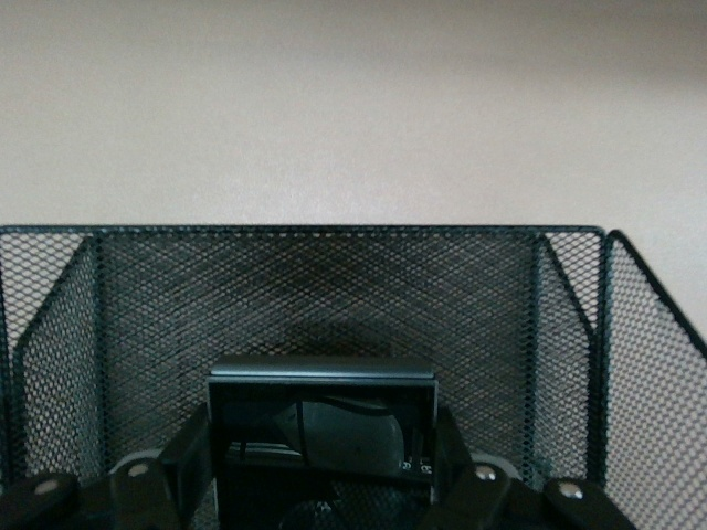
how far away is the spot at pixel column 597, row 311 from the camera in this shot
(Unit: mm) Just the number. 193
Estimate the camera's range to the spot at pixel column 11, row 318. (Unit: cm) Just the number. 22.7
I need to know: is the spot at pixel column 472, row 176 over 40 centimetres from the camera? no
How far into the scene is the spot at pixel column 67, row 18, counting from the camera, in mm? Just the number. 222
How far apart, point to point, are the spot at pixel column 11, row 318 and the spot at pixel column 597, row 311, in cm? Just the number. 29.6
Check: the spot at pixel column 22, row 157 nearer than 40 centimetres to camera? yes
